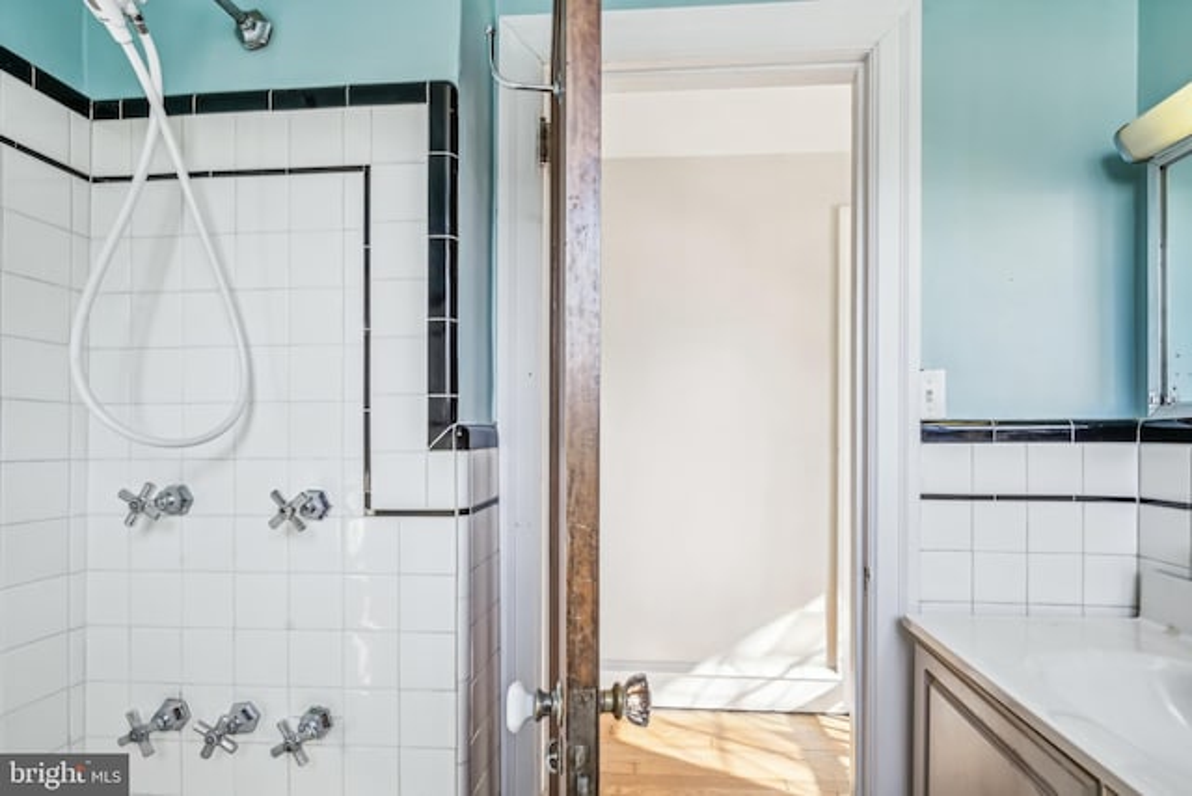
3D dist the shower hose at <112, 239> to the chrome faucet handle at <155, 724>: 0.9 meters
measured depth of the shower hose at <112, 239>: 1.3 meters
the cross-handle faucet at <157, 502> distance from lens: 1.5 meters
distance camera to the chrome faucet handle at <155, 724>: 1.5 meters
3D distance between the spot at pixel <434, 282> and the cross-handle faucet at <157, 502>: 0.7 meters
